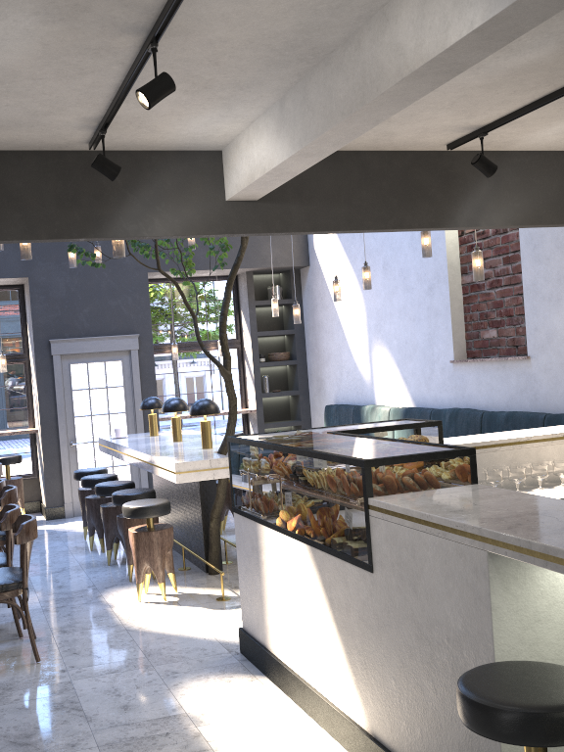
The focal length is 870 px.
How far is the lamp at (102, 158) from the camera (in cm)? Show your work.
Endpoints: (101, 136), (120, 172)
True span ≈ 21.0 cm
Span in the image = √((120 - 101)² + (172 - 136)²) = 41 px
Depth = focal length × true span / span in the image = 870 × 21.0 / 41 = 445.6 cm
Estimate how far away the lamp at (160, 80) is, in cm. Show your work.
Endpoints: (152, 47), (174, 91)
True span ≈ 19.0 cm
Span in the image = √((174 - 152)² + (91 - 47)²) = 49 px
Depth = focal length × true span / span in the image = 870 × 19.0 / 49 = 337.3 cm
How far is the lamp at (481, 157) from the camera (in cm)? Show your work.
Endpoints: (479, 136), (496, 172)
True span ≈ 23.3 cm
Span in the image = √((496 - 479)² + (172 - 136)²) = 40 px
Depth = focal length × true span / span in the image = 870 × 23.3 / 40 = 506.8 cm
